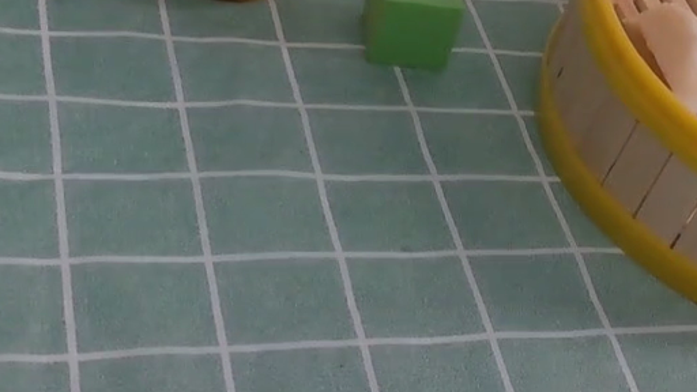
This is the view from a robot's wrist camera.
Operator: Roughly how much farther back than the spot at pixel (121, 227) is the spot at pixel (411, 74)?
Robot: 3.8 inches.
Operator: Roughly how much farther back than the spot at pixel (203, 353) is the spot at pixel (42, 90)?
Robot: 2.6 inches.
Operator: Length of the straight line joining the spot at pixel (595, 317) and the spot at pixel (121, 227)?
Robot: 7.0 inches.
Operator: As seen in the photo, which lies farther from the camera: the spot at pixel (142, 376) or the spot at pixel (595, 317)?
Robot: The spot at pixel (595, 317).
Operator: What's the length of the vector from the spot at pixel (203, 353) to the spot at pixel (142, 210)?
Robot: 2.6 inches.
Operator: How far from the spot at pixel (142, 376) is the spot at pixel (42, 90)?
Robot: 5.4 inches.
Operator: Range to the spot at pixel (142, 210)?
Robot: 17.6 inches.
